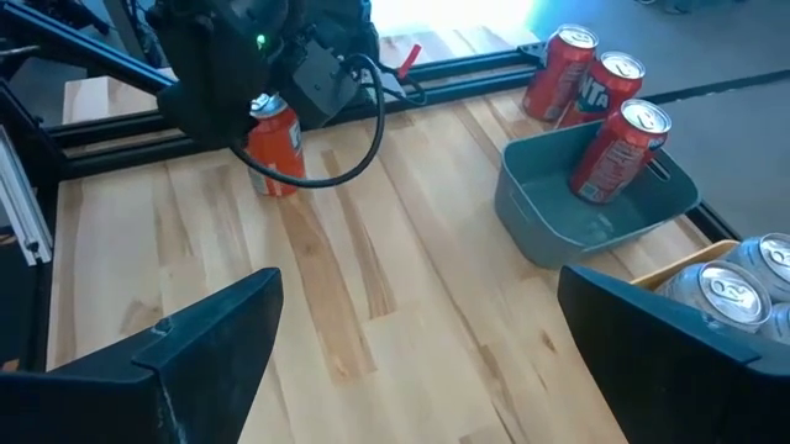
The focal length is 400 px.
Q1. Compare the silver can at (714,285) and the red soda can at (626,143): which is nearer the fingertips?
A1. silver can

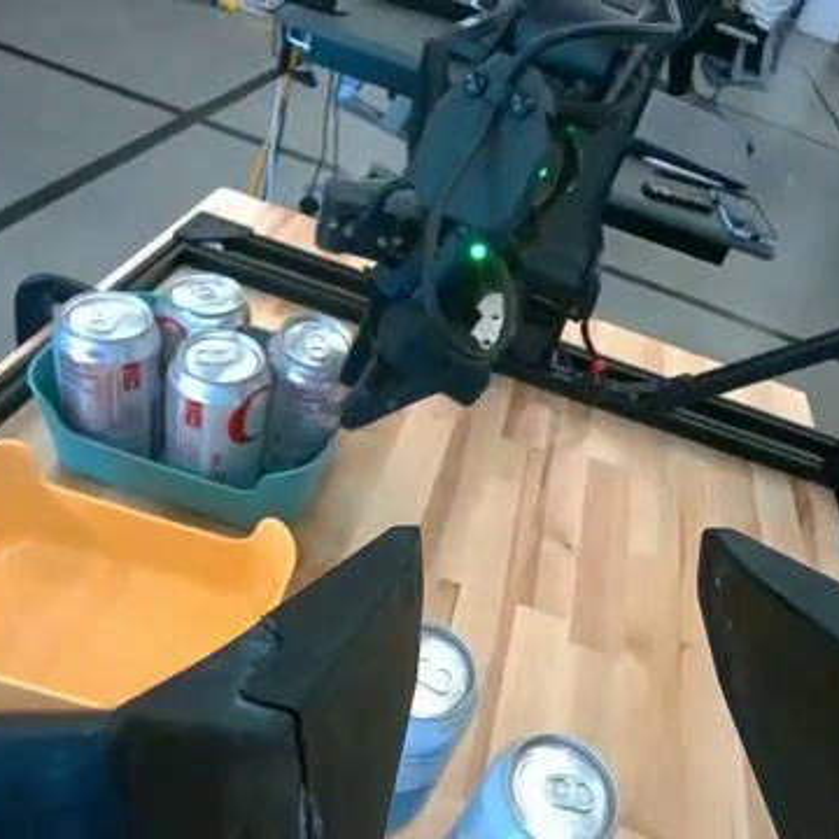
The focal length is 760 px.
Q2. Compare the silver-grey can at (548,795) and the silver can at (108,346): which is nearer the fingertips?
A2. silver-grey can

